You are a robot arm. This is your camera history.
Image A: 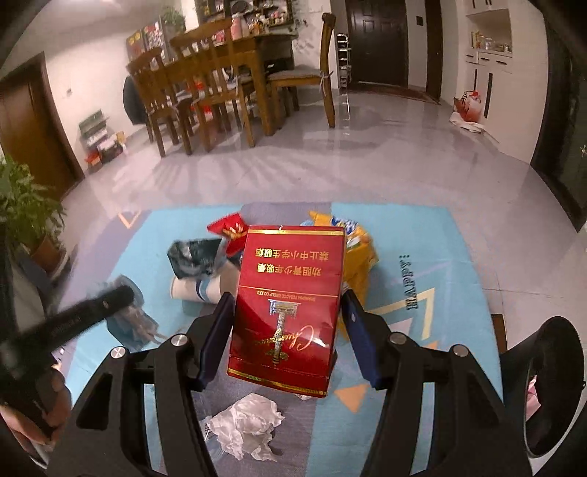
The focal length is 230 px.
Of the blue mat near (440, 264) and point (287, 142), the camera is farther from point (287, 142).
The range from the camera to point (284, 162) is 1190 mm.
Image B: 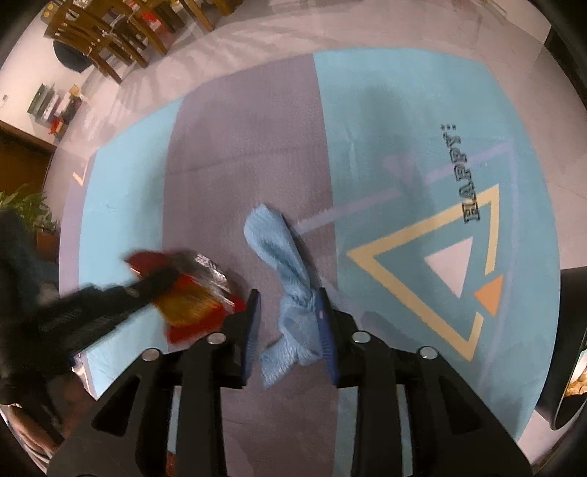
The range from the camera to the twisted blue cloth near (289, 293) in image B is 160 mm.
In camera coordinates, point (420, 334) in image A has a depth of 223 mm.
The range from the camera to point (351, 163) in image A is 1113 mm.
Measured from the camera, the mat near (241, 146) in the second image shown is 198 mm away.
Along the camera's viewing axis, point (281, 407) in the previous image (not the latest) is 191 mm out.
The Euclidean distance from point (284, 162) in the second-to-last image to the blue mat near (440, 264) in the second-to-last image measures 1047 mm.
